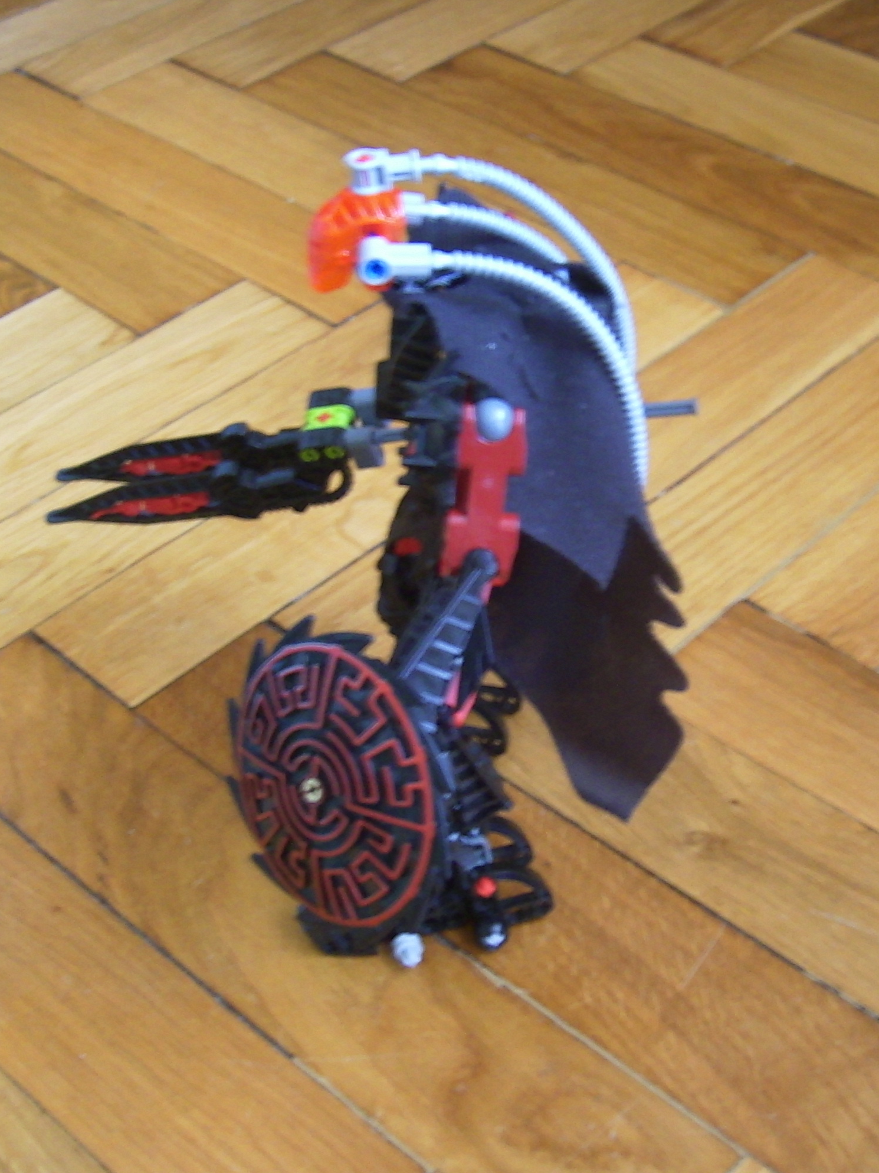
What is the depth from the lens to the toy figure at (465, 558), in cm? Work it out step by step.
Opposite edges: (692, 402), (264, 873)
True size across the line of sight ≈ 17.3 cm
Size in pixels = √((692 - 264)² + (873 - 402)²) = 636 px
Focal length ≈ 1680 px
Depth = focal length · true size / size in pixels = 1680 · 17.3 / 636 = 45.7 cm
